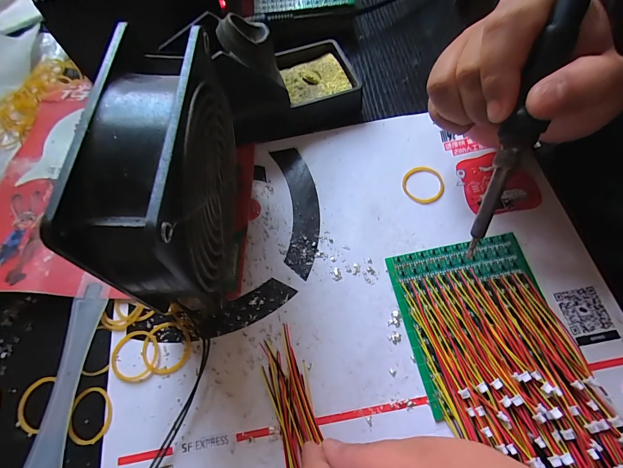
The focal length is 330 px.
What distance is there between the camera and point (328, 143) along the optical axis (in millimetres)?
276

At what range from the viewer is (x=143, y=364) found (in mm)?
207

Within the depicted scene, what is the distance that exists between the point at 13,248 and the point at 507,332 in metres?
0.338

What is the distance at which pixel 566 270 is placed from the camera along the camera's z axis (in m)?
0.223

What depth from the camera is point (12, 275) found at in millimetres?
217

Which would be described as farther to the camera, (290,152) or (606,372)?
(290,152)

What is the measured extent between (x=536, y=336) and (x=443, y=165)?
0.445 ft

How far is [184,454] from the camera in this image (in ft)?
0.620

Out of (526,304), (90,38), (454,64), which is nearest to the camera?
(454,64)

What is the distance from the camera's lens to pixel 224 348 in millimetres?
212

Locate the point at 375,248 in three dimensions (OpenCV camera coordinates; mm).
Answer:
(46, 10, 237)

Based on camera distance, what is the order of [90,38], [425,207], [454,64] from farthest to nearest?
[90,38] > [425,207] > [454,64]

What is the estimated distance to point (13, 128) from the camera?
0.289 meters

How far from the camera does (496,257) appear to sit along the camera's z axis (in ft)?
0.748

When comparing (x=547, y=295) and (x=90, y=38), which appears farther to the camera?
(x=90, y=38)

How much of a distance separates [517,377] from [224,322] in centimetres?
17.9

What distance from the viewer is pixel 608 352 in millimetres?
202

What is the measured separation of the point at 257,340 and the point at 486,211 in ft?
0.527

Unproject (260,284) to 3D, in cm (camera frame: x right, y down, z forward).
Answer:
(-3.5, 3.5, 23.0)

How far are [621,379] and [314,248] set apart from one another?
7.89 inches

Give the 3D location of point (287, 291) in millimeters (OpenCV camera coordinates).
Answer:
(-17, 39, 226)

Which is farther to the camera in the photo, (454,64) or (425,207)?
(425,207)

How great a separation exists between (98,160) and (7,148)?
230 mm
